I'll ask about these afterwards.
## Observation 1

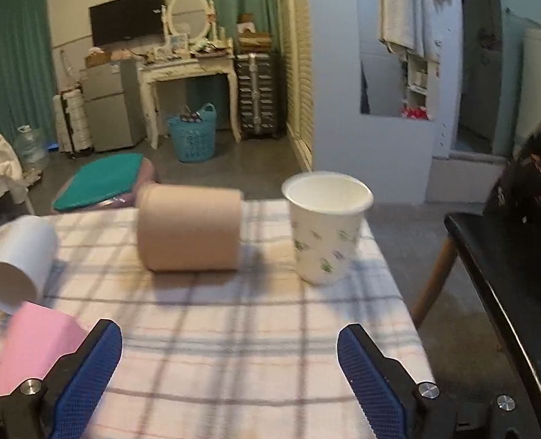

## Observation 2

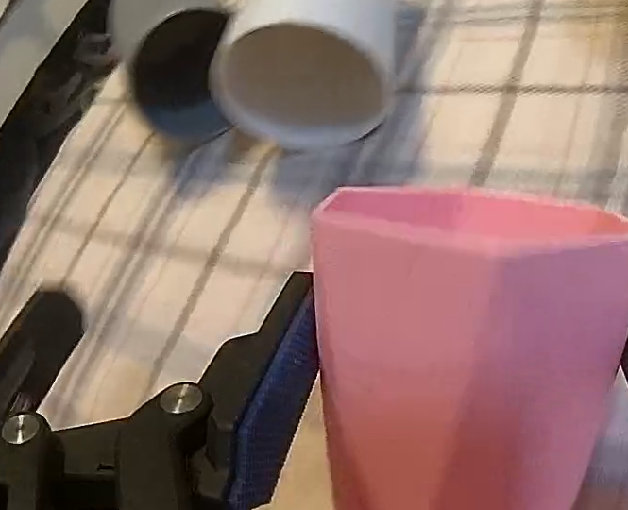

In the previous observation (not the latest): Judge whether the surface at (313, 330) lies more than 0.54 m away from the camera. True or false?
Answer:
false
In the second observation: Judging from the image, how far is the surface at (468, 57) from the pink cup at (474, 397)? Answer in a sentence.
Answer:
It's about 0.186 m.
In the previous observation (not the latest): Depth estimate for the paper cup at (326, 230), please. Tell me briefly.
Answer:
Somewhere near 0.234 m.
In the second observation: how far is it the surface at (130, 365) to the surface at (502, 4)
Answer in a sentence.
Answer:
It comes to 0.238 m.
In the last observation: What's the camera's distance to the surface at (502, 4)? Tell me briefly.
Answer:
Maybe 0.242 m.
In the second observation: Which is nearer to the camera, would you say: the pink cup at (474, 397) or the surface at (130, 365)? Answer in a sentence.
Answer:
The pink cup at (474, 397) is in front.
